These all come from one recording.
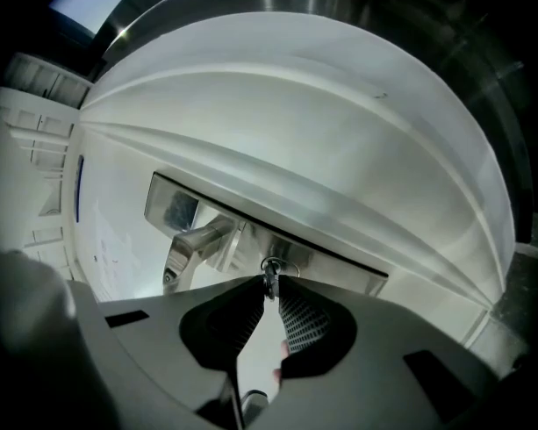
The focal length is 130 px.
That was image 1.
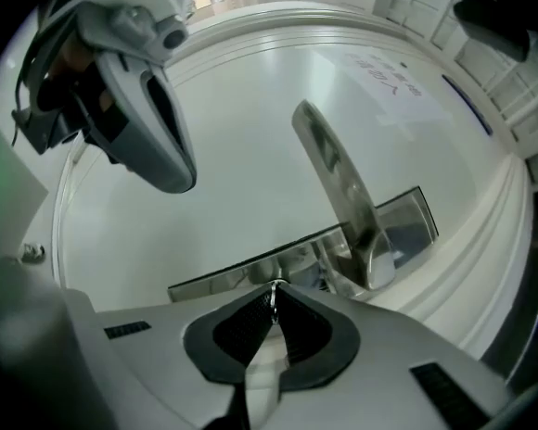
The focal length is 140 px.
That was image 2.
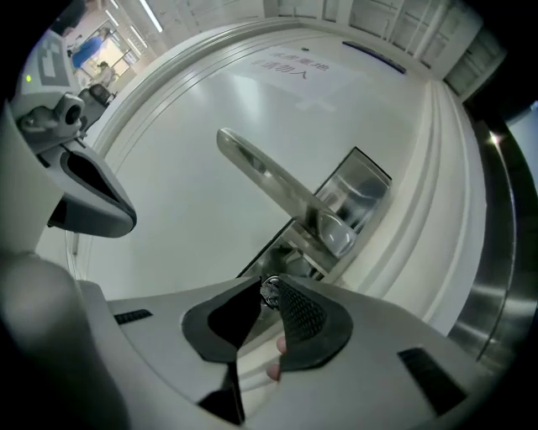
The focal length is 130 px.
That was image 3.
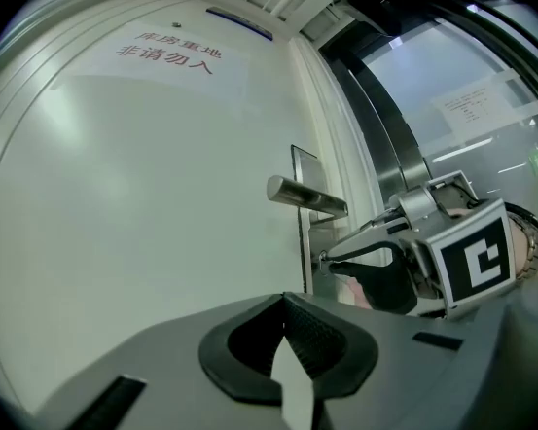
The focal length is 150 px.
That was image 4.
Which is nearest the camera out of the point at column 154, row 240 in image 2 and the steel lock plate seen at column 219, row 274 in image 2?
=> the steel lock plate seen at column 219, row 274 in image 2
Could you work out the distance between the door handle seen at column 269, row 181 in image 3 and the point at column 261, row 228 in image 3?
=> approximately 0.071 meters
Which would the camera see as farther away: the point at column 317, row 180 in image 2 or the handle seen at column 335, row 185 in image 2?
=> the point at column 317, row 180 in image 2
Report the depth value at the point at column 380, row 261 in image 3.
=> approximately 0.098 meters
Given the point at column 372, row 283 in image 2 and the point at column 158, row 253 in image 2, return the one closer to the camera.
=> the point at column 372, row 283 in image 2
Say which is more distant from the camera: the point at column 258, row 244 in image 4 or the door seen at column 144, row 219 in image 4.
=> the point at column 258, row 244 in image 4
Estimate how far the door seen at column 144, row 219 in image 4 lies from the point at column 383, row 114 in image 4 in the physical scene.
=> approximately 0.895 meters
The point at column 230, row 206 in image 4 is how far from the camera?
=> approximately 0.163 meters
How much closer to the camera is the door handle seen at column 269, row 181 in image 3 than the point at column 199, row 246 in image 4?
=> 0.050 meters
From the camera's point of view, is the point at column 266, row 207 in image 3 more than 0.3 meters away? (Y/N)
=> N
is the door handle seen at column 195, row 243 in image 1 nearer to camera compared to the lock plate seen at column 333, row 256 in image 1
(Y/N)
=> Y
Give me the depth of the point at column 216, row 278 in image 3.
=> approximately 0.139 meters
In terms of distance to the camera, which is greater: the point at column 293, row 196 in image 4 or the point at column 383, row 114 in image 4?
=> the point at column 383, row 114 in image 4
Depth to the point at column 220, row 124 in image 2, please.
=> approximately 0.177 meters
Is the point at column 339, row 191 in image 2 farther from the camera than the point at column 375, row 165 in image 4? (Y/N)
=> N
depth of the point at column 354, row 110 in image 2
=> approximately 0.154 meters
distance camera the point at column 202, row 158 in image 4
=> approximately 0.158 meters
